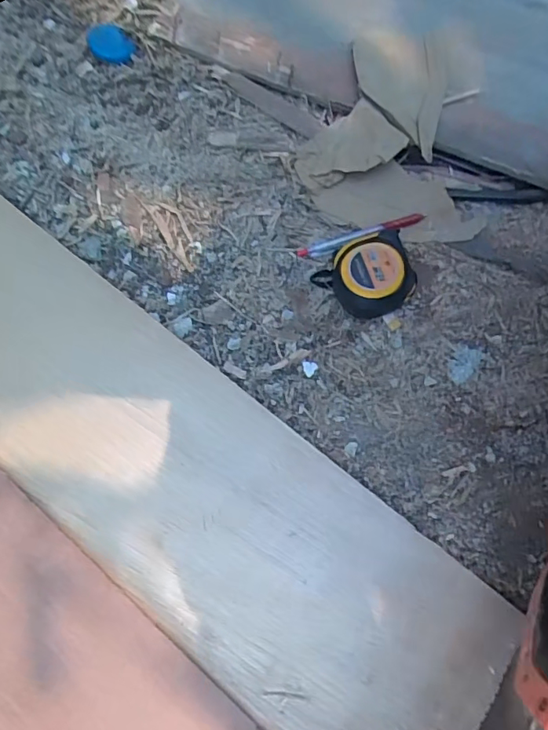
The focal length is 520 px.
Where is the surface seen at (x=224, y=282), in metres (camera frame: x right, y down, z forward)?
(-0.052, -0.086, 0.542)

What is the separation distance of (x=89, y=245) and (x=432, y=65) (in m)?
0.423

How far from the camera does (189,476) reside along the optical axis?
461 millimetres

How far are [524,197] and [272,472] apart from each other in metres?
0.412

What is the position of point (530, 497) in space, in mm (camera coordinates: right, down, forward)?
(242, 125, 490)

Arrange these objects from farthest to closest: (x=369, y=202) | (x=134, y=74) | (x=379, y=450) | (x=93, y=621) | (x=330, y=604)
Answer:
(x=134, y=74), (x=369, y=202), (x=379, y=450), (x=330, y=604), (x=93, y=621)

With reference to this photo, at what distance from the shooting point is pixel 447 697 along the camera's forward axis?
41.8cm

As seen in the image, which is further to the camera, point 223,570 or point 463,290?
point 463,290

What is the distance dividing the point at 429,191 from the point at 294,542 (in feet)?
1.305

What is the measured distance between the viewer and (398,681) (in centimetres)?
41.9

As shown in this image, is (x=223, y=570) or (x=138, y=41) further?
(x=138, y=41)

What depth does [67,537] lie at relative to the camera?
0.431 m

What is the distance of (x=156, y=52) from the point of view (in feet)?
2.042

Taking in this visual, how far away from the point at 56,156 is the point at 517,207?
522mm

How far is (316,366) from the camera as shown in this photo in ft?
1.697

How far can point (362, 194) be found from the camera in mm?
563

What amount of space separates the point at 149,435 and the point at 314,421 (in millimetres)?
155

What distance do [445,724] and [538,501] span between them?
0.685ft

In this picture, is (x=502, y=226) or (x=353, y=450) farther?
(x=502, y=226)

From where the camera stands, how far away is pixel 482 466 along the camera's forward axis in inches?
19.37

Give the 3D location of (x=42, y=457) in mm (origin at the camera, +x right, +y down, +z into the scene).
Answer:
(-203, 81, 456)

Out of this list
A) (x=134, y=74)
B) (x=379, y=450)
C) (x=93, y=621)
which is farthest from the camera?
(x=134, y=74)

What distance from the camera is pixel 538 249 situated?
1.853 feet
